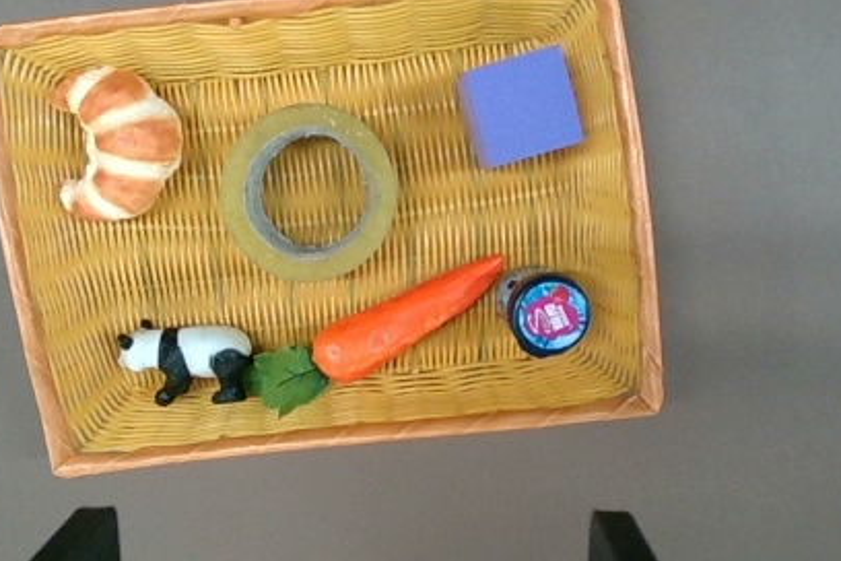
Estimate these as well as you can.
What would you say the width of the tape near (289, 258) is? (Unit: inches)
Approx. 4.3 inches.
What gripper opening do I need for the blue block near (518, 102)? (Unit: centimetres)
Approx. 6.5 centimetres.
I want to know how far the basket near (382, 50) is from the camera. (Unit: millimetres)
Approx. 530 millimetres.
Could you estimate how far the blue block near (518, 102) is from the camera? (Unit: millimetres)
Approx. 482 millimetres.
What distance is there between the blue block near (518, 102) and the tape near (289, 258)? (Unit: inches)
Approx. 6.7 inches.
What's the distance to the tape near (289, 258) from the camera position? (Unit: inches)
Approx. 19.9 inches.
